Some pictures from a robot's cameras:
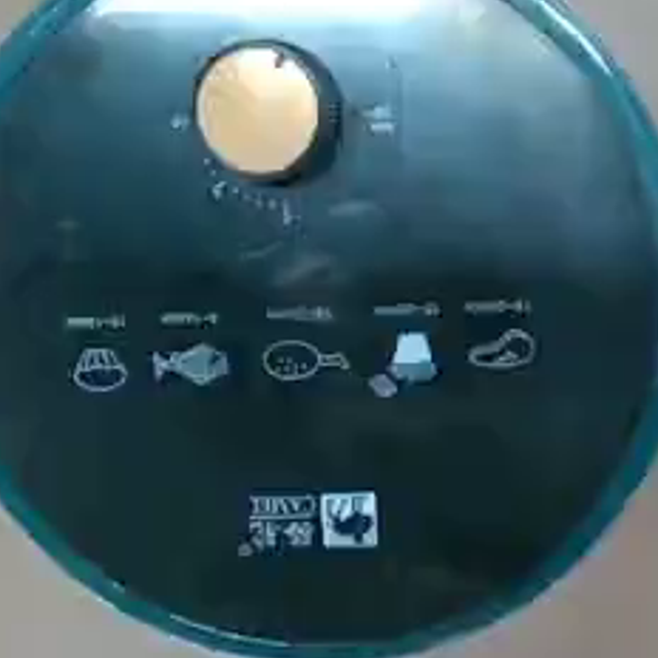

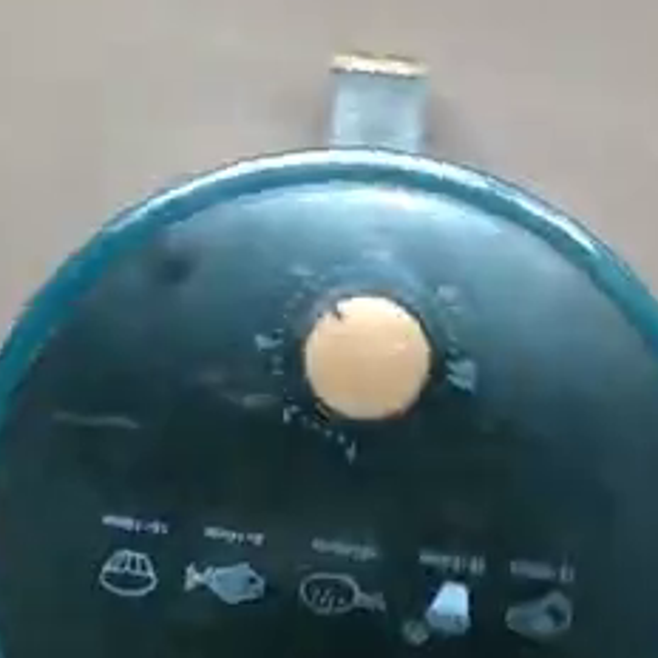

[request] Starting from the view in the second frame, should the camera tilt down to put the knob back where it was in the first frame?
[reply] yes
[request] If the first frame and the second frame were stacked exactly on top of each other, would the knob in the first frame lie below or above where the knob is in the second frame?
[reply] above
